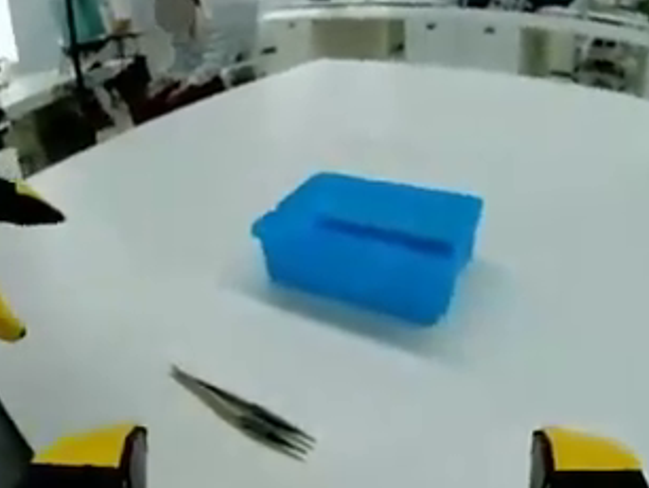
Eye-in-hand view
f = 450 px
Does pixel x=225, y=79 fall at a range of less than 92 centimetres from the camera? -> no
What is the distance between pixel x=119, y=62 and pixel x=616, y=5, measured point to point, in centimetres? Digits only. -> 489.9
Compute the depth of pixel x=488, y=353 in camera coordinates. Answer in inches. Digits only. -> 11.6
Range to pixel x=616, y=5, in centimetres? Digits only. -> 366.8
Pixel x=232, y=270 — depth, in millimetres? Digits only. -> 410
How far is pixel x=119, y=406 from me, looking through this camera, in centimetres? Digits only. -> 28.0
